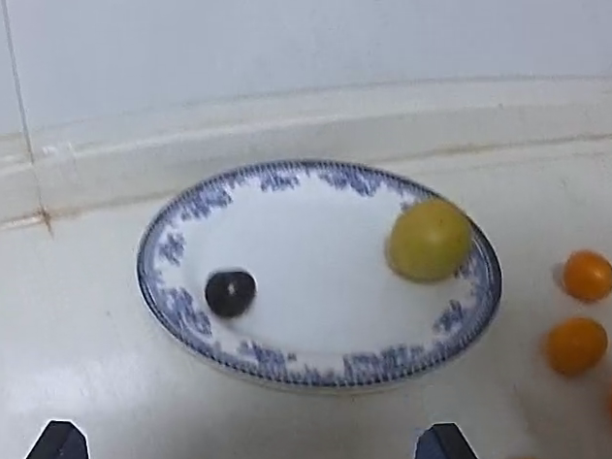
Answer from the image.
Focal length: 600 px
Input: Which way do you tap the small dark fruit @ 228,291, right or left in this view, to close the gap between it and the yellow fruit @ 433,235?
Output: right
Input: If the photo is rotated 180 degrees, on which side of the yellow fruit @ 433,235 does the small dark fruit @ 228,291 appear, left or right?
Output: right
